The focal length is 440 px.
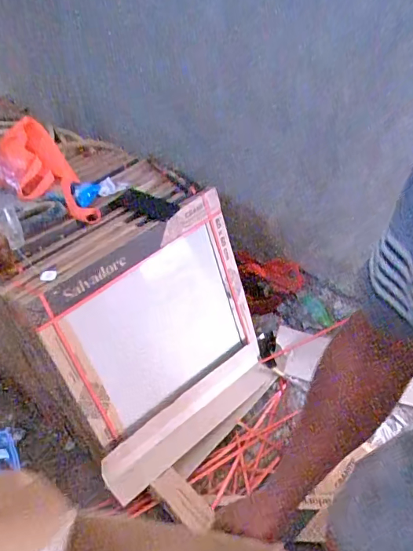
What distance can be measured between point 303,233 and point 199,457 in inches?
28.89

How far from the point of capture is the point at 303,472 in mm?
1094

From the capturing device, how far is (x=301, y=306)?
1466mm

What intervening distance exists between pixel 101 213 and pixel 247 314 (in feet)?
1.781

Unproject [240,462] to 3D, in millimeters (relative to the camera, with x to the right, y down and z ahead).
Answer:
(88, 481, 1128)

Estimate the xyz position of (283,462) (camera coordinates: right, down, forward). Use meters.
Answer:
(0.196, 0.476, 1.116)

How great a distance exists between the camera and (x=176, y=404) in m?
1.161

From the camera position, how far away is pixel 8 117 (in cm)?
119.6

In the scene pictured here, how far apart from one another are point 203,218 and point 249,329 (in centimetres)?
39.9

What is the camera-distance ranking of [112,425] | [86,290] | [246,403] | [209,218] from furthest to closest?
[246,403] > [209,218] > [112,425] > [86,290]

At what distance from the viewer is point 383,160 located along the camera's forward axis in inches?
53.38

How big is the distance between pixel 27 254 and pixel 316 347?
0.877 m

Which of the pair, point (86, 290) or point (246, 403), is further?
point (246, 403)

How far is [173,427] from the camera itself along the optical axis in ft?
3.820

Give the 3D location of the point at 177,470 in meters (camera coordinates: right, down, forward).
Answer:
(-0.072, 0.491, 1.106)

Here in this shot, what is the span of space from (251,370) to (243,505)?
1.257 ft

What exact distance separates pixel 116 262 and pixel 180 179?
327 millimetres

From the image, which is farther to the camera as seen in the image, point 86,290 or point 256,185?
point 256,185

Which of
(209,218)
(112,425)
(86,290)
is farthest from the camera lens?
(209,218)

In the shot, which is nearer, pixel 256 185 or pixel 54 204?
pixel 54 204

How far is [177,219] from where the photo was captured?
1.065 metres

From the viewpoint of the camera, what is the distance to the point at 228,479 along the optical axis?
1096 millimetres

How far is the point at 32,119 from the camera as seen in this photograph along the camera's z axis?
109.3 centimetres
